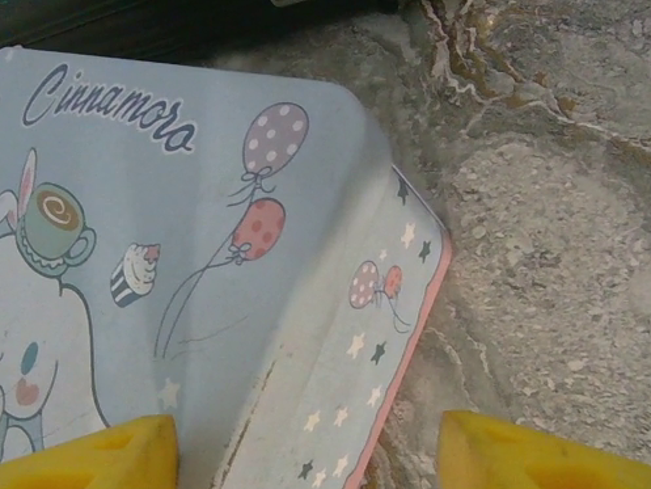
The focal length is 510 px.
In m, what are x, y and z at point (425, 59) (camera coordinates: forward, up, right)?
(0.187, 0.067, 0.036)

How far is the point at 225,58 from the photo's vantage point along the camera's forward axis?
24.0cm

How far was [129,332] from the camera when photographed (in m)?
0.11

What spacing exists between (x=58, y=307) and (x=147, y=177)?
3.8 centimetres

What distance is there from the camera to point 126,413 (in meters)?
0.10

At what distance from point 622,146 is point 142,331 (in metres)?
0.14

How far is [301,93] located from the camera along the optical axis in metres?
0.10

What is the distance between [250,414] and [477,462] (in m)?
0.04

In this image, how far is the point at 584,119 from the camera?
0.15 metres

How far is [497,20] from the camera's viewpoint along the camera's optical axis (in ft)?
0.58

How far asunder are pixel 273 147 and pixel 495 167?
0.09 m

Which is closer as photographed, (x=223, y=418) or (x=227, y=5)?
(x=223, y=418)

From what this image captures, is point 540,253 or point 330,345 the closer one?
point 330,345

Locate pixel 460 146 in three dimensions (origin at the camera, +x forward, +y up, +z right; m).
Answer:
(0.170, 0.032, 0.044)

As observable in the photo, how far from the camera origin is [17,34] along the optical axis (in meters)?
0.24

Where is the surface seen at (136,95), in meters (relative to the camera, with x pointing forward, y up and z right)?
(0.129, 0.038, -0.048)

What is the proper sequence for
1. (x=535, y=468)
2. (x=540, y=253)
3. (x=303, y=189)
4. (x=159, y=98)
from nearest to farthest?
(x=535, y=468)
(x=303, y=189)
(x=159, y=98)
(x=540, y=253)

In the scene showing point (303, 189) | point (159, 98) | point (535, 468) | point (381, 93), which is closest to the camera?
point (535, 468)

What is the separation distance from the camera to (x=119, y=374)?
0.10m

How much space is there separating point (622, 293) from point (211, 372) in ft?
0.35

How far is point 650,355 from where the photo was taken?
0.420 ft

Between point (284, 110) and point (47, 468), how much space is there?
0.246 ft

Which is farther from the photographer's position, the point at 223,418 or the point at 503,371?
the point at 503,371
